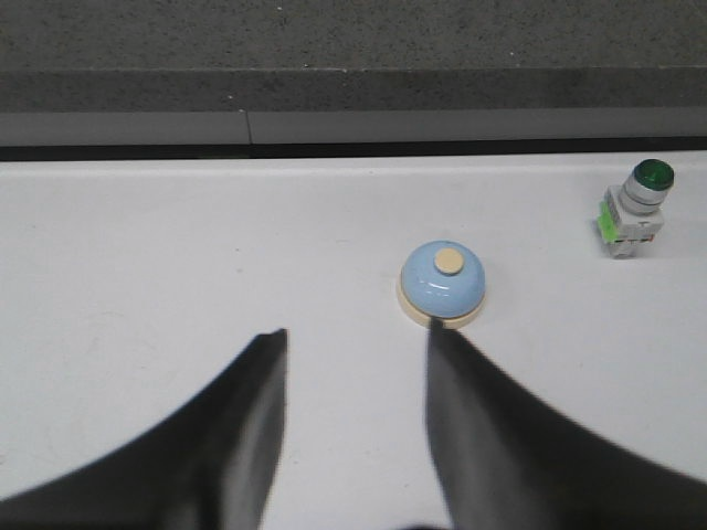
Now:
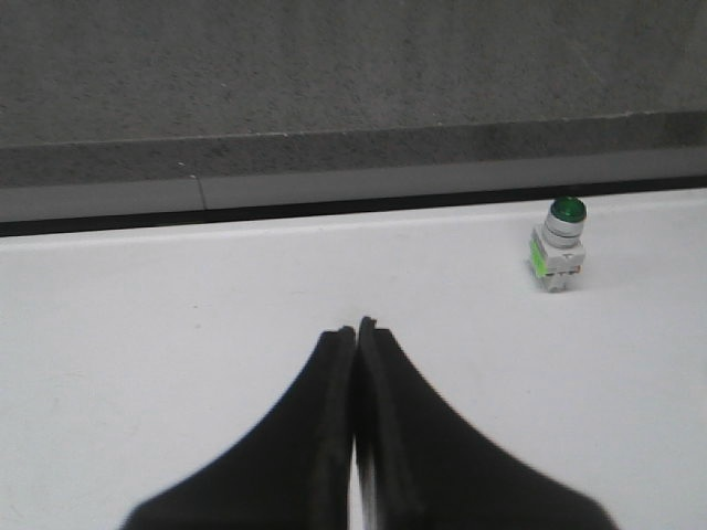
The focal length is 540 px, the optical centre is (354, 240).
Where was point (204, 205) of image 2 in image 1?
[250, 140]
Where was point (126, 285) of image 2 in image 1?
[173, 222]
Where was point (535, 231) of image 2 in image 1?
[609, 192]
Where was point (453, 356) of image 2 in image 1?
[508, 322]
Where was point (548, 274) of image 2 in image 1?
[617, 241]
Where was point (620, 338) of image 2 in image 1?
[689, 316]
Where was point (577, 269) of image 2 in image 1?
[650, 238]
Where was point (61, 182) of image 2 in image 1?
[106, 110]
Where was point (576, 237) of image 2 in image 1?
[656, 205]
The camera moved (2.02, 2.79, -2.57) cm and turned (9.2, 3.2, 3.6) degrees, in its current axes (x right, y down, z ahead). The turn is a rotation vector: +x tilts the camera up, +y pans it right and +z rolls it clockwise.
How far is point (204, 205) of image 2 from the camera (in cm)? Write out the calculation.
Same point in image 1: (250, 140)
Lens distortion: small
Corrected for the turn = (250, 140) rotated by (-9.2, -3.2, -3.6) degrees = (217, 235)
Parallax in y = 235 - 205 = 30 px
Pixels from centre = 235 - 240 = -5 px
Depth = (focal length · move down - pixels from centre · move ahead) / parallax = (540 · 2.79 - (-5) · (-2.57)) / 30 = (1506.6 - 12.85) / 30 = 1493.75 / 30 = 49.8 cm
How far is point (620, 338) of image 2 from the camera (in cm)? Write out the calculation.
Same point in image 1: (689, 316)
Lens distortion: small
Corrected for the turn = (689, 316) rotated by (-9.2, -3.2, -3.6) degrees = (665, 382)
Parallax in x = 665 - 620 = 45 px
Pixels from centre = 665 - 354 = 311 px
Depth = (focal length · move right - pixels from centre · move ahead) / parallax = (540 · 2.02 - 311 · (-2.57)) / 45 = (1090.8 - (-799.27)) / 45 = 1890.07 / 45 = 42.0 cm
